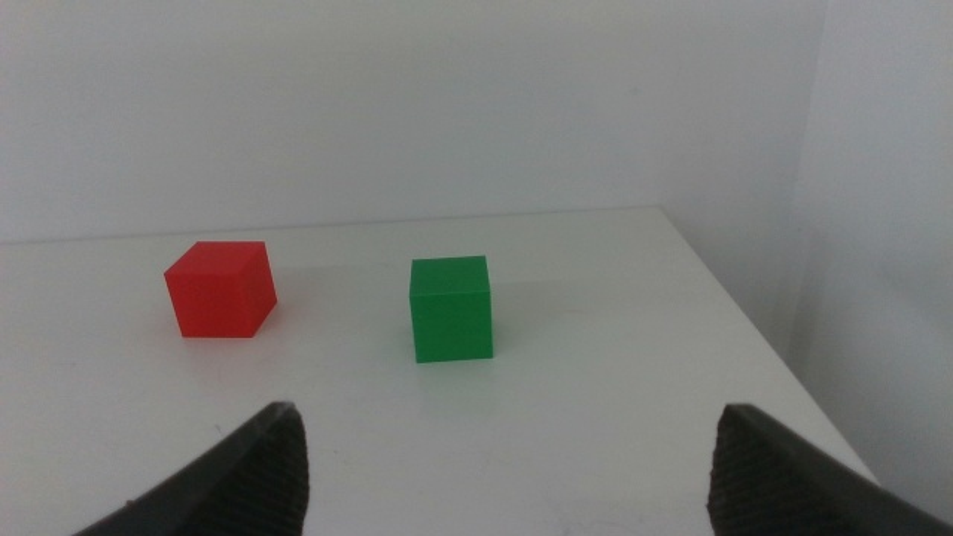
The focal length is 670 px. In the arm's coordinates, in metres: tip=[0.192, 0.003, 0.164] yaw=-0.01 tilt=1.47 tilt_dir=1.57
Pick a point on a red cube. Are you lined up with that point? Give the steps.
Red cube: at (221, 289)
Spot straight below the gripper: below the picture
Error right in the picture: about -0.186 m
Error up in the picture: about 0.315 m
Picture right, in the arm's axes = (cos(yaw), sin(yaw)) = (cos(-0.01), sin(-0.01)) = (1.000, -0.010)
Picture up, in the arm's axes = (-sin(yaw), cos(yaw)) = (0.010, 1.000)
Move = error right * picture right + error up * picture up = -0.186 * (1.000, -0.010) + 0.315 * (0.010, 1.000) = (-0.183, 0.317) m
Target = tip + move = (0.192, 0.003) + (-0.183, 0.317) = (0.009, 0.320) m
Distance to move = sqrt((-0.183)^2 + 0.317^2) = 0.366 m
Lined up (within 0.02 m)? 0.366 >= 0.02, so no
